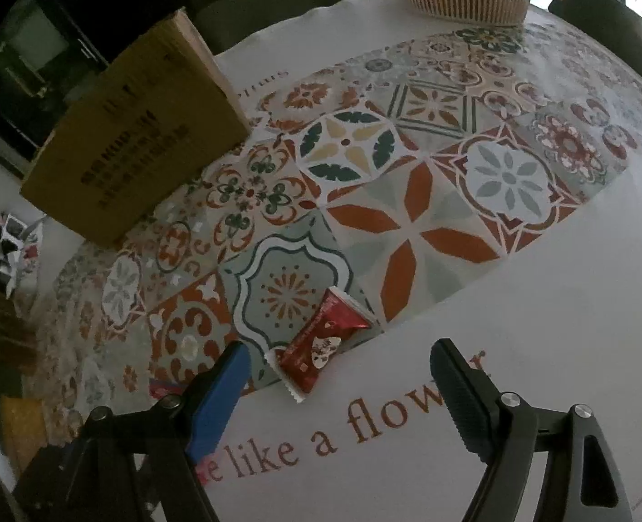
(1) point (445, 71) further from lens than point (501, 366)
Return a boolean.
Solution: True
(2) Find the distance between point (388, 339) and the camera. (Unit: cm) Just the number.
Solution: 15.6
(3) From point (256, 180), how far is point (247, 300), in cm? Just the number.
Solution: 10.6
